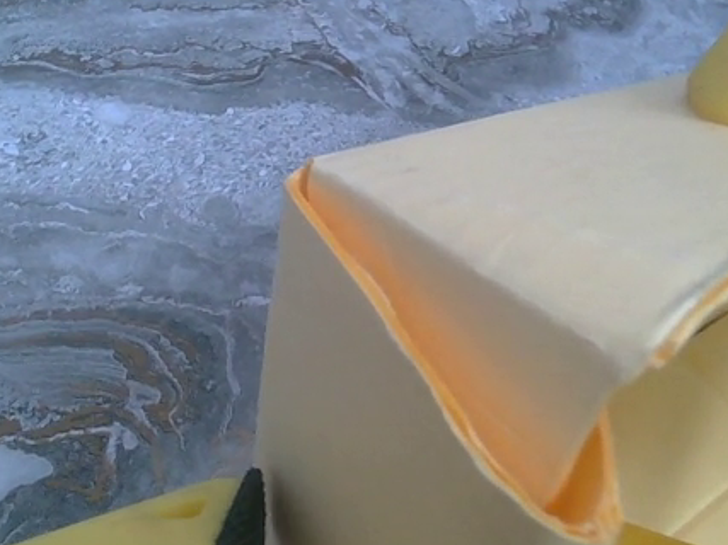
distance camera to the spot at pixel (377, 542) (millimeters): 65
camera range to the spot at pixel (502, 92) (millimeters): 291
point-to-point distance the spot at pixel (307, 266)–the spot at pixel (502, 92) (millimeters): 243
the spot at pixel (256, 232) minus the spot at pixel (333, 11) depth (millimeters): -102
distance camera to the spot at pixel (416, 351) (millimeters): 59
